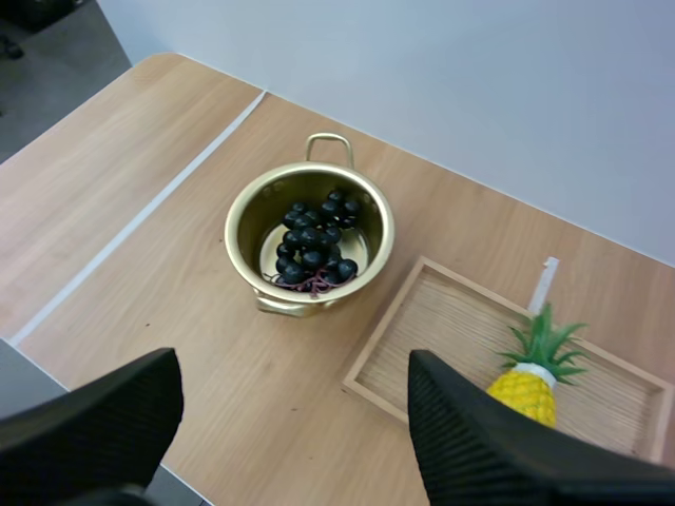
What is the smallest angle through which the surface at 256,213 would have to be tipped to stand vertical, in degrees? about 9 deg
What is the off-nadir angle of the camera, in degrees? about 30 deg
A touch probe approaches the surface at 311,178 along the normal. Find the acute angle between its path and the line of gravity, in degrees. about 77 deg
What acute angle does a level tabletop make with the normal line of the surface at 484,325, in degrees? about 89 deg
